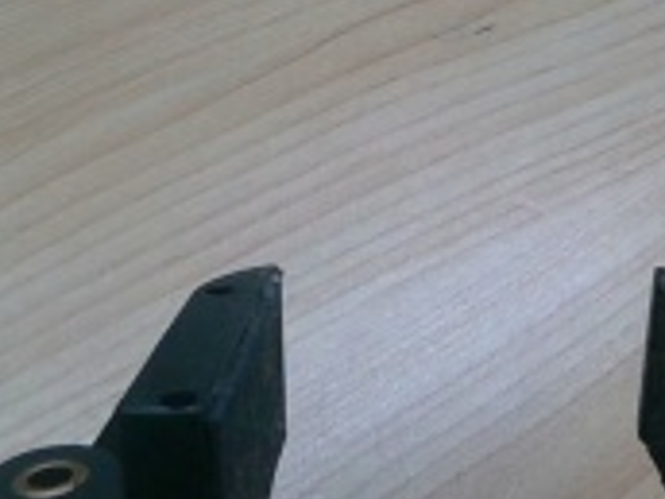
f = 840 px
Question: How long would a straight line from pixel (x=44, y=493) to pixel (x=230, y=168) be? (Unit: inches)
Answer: 5.4 in

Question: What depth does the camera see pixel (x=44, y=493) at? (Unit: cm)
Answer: 6.7 cm

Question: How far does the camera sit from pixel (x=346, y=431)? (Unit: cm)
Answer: 15.7 cm

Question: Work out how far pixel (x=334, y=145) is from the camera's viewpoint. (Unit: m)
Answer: 0.204 m

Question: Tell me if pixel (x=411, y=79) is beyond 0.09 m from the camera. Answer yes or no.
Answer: Yes

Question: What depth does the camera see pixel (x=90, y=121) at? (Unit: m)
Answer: 0.207 m

